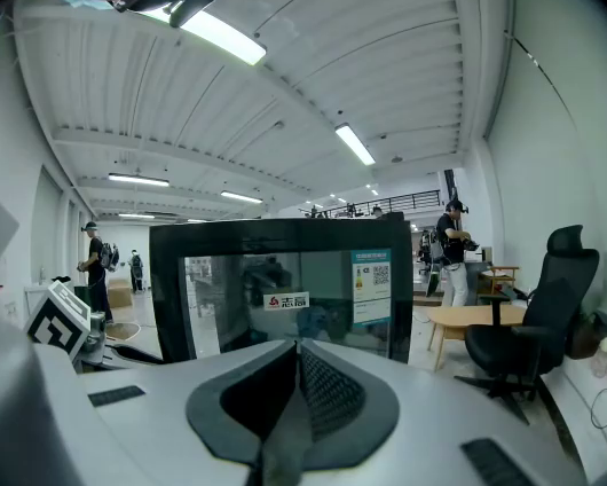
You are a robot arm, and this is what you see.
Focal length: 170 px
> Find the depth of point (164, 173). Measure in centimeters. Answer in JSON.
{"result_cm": 296.4}
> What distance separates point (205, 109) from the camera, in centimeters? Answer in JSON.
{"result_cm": 173.1}
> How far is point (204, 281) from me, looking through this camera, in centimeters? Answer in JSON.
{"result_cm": 20.7}
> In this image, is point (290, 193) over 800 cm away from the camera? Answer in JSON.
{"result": false}
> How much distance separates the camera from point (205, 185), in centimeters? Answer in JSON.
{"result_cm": 388.8}
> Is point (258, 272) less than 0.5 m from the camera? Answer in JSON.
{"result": true}
